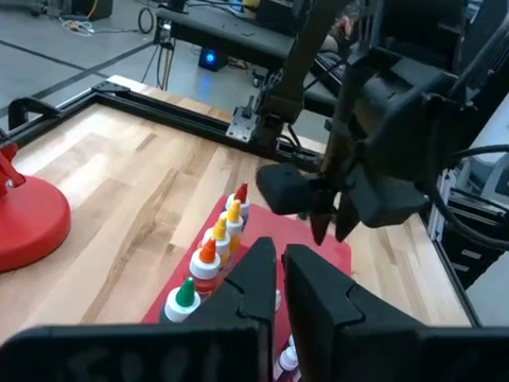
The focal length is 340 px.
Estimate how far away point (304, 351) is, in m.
0.081
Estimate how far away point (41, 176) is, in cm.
48.5
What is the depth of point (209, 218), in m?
0.510
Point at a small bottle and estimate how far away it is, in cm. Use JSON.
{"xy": [205, 260], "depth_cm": 31.2}
